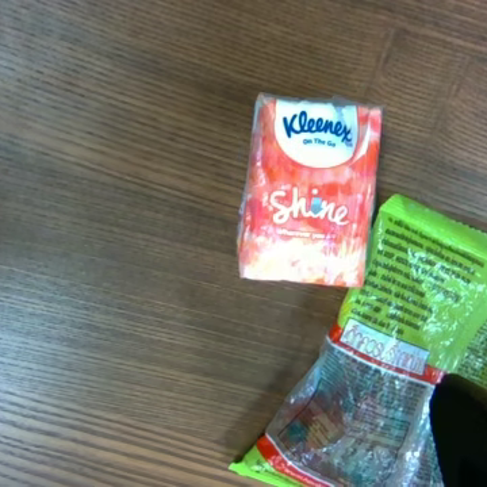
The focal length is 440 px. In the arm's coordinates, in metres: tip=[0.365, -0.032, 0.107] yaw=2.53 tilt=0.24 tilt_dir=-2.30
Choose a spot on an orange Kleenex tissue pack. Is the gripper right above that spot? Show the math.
Orange Kleenex tissue pack: at (313, 190)
Spot straight below the gripper: (205, 260)
Offset right in the picture ≈ 0.042 m
Offset up in the picture ≈ 0.038 m
Picture right, in the arm's axes = (cos(yaw), sin(yaw)) = (cos(2.53), sin(2.53)) = (-0.819, 0.574)
Picture up, in the arm's axes = (-sin(yaw), cos(yaw)) = (-0.574, -0.819)
Move = offset right × picture right + offset up × picture up = 0.042 × (-0.819, 0.574) + 0.038 × (-0.574, -0.819) = (-0.056, -0.007) m
Target = tip + move = (0.365, -0.032) + (-0.056, -0.007) = (0.309, -0.039) m
Distance to move = √((-0.056)² + (-0.007)²) = 0.056 m
Lined up (within 0.02 m)? 0.056 ≥ 0.02, so no
